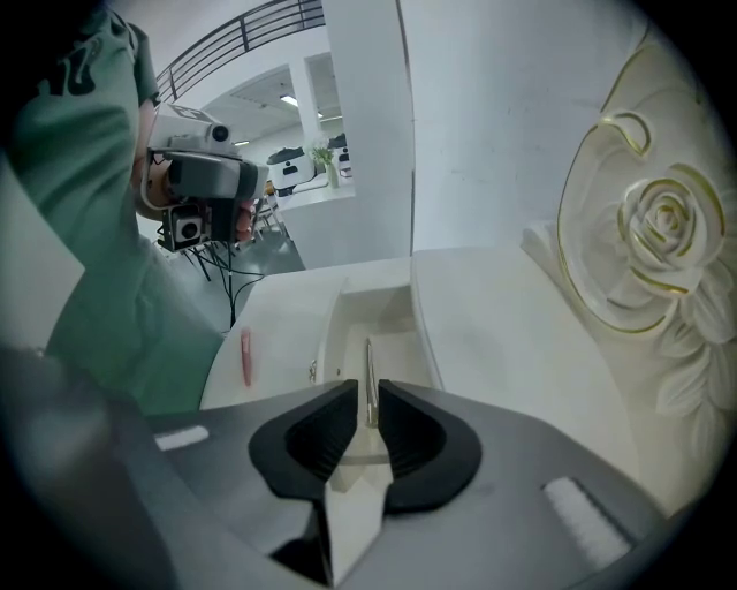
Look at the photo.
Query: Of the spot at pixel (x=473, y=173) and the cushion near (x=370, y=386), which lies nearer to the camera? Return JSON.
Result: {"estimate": null}
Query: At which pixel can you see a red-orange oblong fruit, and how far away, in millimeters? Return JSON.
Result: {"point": null, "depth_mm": null}
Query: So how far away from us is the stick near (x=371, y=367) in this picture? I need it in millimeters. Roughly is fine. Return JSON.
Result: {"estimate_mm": 190}
